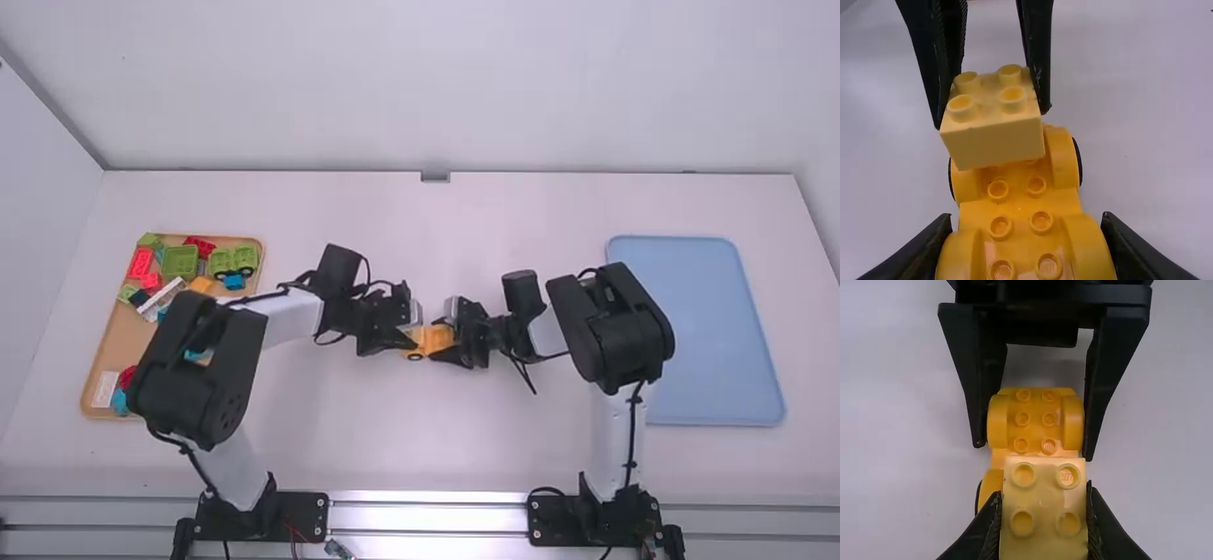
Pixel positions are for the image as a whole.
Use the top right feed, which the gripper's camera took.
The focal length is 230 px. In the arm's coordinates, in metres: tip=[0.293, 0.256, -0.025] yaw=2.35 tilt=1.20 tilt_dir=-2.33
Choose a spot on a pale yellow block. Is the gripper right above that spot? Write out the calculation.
Pale yellow block: pixel (1000, 143)
Spot straight below the gripper: (1028, 226)
Gap right in the picture ≈ -0.007 m
Gap up in the picture ≈ 0.014 m
Picture right, in the arm's axes = (cos(yaw), sin(yaw)) = (cos(2.35), sin(2.35)) = (-0.703, 0.711)
Picture up, in the arm's axes = (-sin(yaw), cos(yaw)) = (-0.711, -0.703)
Move = gap right · picture right + gap up · picture up = -0.007 · (-0.703, 0.711) + 0.014 · (-0.711, -0.703) = (-0.005, -0.015) m
Target = tip + move = (0.293, 0.256) + (-0.005, -0.015) = (0.288, 0.241) m
Length of the move = √((-0.005)² + (-0.015)²) = 0.016 m
Lined up (within 0.02 m)? 0.016 < 0.02, so yes
